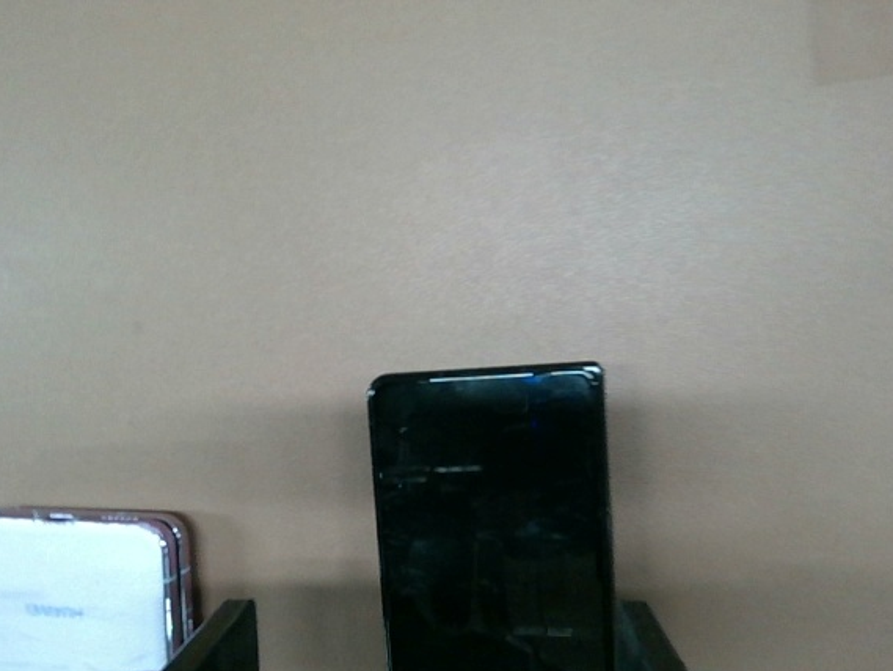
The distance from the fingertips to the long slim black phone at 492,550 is 2.4cm.
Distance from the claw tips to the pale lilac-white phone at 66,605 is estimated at 12.5cm.
